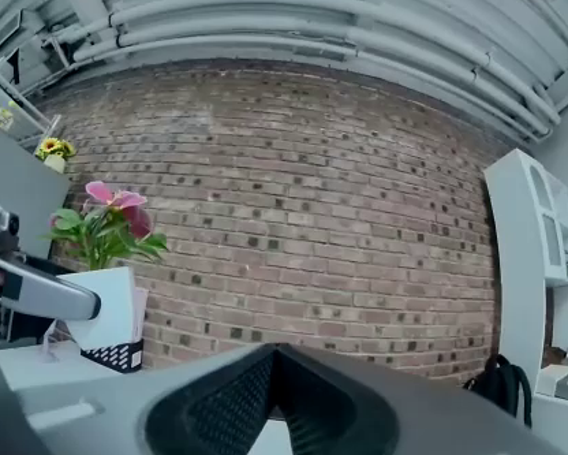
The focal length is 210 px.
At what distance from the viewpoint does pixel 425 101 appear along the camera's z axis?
1.176 m

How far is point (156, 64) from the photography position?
44.82 inches

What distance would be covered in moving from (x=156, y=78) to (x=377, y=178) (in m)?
1.494

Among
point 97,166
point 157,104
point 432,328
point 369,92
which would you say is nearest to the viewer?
point 432,328

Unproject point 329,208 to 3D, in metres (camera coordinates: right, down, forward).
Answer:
(0.192, -0.081, 0.859)

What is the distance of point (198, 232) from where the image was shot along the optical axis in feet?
2.592

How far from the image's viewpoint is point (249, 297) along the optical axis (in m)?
0.731

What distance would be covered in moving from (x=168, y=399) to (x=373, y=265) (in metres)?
0.860

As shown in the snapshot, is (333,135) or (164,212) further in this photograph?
(333,135)

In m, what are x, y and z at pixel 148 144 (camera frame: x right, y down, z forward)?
(-0.688, -0.437, 0.909)

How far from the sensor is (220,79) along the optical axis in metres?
1.078

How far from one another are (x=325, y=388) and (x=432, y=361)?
1.029 metres

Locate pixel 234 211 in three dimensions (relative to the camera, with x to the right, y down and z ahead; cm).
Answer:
(-20.2, -6.8, 82.7)

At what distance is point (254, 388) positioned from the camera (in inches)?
3.09

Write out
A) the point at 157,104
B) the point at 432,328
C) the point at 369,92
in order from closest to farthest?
the point at 432,328
the point at 157,104
the point at 369,92

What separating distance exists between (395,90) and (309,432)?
1.666 meters

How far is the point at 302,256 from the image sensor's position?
0.791 metres

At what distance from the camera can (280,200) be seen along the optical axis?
854mm

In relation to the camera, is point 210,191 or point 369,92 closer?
point 210,191

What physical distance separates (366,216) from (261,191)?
0.461 meters

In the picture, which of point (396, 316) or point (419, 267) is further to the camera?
point (419, 267)

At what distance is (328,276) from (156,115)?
1218mm

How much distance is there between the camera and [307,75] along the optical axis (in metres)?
1.134
